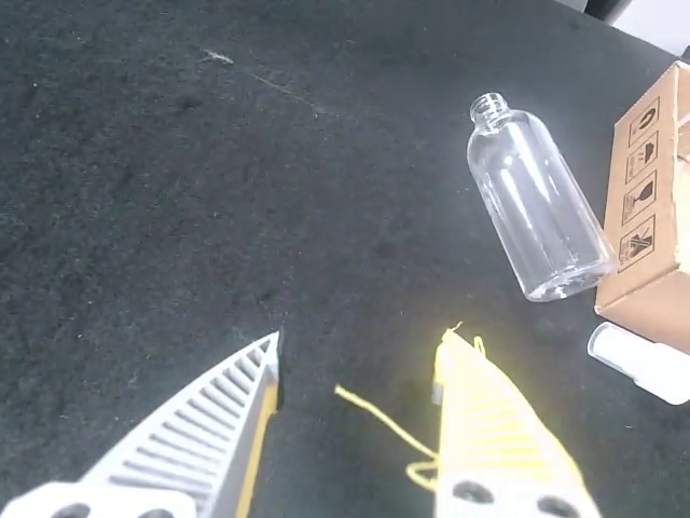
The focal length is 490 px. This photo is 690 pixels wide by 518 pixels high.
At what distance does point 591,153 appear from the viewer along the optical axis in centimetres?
29.8

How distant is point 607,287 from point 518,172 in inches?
2.85

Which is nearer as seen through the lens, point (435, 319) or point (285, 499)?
point (285, 499)

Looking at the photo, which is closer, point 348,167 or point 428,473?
point 428,473

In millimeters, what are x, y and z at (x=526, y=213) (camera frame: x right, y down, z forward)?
(88, -18, 222)

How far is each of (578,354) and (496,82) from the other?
6.85 inches

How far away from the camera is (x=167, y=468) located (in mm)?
82

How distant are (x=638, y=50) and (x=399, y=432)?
1.101 feet

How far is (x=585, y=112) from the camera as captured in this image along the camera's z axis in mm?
314

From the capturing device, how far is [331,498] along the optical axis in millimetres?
183

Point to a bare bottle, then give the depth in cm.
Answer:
(539,209), 21.9 cm

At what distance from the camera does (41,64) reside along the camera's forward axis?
247 millimetres

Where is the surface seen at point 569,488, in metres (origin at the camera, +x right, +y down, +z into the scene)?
(0.037, 0.036, 0.076)

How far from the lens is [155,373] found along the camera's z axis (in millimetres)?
190

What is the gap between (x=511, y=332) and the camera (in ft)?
0.756

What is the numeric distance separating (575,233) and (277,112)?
0.518 ft

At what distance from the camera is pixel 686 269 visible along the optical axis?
199 millimetres

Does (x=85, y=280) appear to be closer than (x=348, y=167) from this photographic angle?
Yes
